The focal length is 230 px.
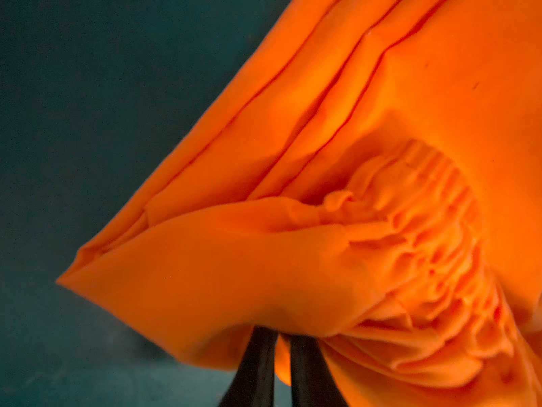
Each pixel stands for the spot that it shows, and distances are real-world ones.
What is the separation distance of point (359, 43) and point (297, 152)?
0.145 feet

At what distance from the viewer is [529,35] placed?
8.8 cm

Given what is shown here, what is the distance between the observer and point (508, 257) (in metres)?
0.115

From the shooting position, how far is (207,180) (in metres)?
0.085

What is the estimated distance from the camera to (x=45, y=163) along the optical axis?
76 millimetres

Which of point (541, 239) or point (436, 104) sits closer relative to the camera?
point (436, 104)

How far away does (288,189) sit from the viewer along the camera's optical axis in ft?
0.294

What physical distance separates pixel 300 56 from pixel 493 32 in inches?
3.21

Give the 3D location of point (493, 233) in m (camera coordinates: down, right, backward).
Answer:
(0.014, 0.115, -0.110)

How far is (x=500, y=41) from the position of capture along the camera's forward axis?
88 millimetres

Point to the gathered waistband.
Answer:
(429, 229)

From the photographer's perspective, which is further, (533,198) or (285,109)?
(533,198)

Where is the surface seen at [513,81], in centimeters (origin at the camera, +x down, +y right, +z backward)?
(-5.1, 10.9, -9.4)

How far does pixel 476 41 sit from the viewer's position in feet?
0.284

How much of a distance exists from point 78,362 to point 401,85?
159 mm

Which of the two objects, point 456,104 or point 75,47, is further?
point 456,104

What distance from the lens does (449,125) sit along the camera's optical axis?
0.312ft
